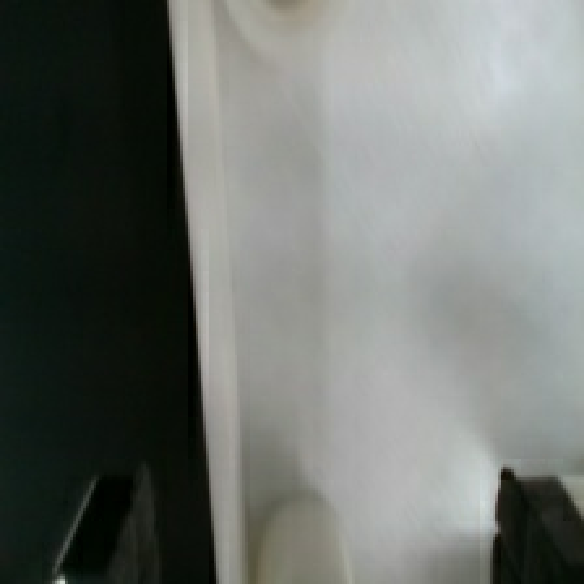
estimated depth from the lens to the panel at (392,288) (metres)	0.14
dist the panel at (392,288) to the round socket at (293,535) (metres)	0.06
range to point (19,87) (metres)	0.11
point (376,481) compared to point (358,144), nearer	point (358,144)
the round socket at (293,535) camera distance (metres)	0.14
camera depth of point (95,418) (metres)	0.14
